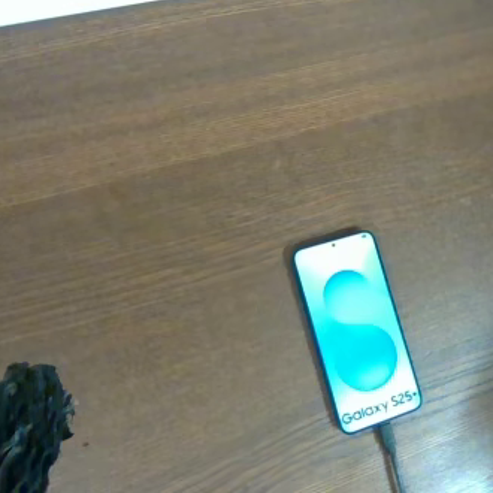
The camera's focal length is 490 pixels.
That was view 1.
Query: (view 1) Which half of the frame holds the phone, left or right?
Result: right
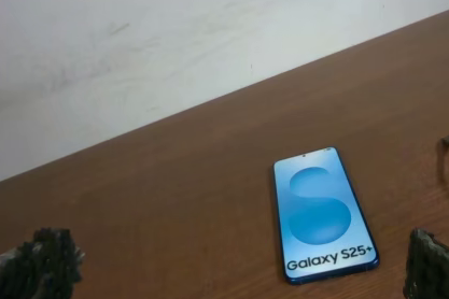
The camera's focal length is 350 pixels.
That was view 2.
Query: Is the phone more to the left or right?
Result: right
